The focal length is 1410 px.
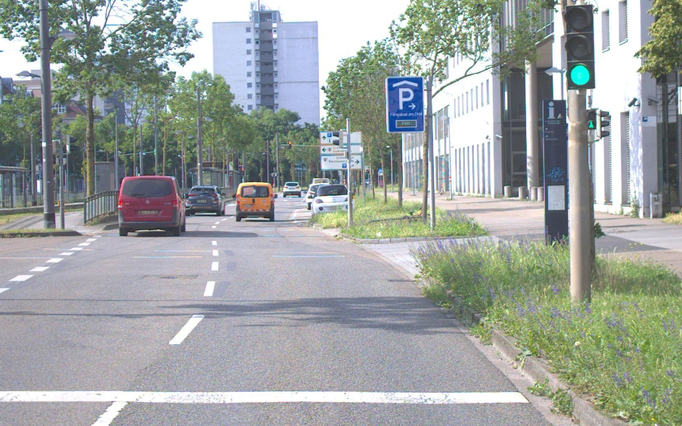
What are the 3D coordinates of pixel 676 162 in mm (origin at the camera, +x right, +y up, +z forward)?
(9941, 1508, 41852)

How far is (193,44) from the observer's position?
5384 centimetres

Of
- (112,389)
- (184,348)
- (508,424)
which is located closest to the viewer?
(508,424)

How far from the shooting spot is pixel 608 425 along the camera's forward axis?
8.40 metres

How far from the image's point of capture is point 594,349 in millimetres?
9565

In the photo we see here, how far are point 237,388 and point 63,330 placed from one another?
4.71 meters

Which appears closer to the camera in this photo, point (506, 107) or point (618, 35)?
point (618, 35)

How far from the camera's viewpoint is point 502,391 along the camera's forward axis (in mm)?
10513

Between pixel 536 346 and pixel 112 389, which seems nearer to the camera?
pixel 112 389

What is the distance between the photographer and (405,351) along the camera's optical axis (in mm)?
12966

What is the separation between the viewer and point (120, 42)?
51651mm

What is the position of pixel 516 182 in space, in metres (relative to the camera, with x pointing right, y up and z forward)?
(9.71, 1.69, 78.05)

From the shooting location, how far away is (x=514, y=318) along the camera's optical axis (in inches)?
541

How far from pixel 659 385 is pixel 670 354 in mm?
1107

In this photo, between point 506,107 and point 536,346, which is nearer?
point 536,346

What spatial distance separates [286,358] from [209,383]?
169cm

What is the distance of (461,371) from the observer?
38.5 feet

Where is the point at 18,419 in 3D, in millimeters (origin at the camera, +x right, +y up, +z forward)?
(-2106, -1339, 9182)

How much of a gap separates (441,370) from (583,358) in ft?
5.62

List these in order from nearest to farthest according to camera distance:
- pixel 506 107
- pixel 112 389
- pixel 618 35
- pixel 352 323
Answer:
pixel 112 389
pixel 352 323
pixel 618 35
pixel 506 107

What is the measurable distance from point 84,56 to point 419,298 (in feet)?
136

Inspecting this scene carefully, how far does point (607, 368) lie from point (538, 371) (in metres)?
1.68

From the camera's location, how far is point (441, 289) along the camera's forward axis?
754 inches
